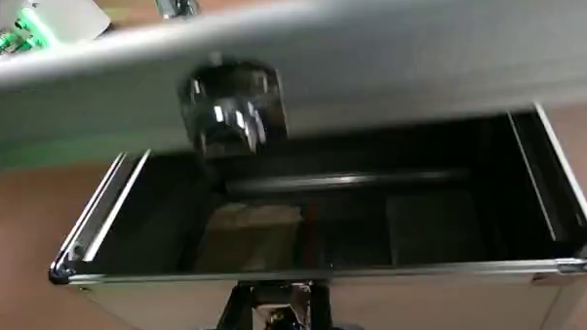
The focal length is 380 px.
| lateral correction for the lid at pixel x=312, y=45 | Right |
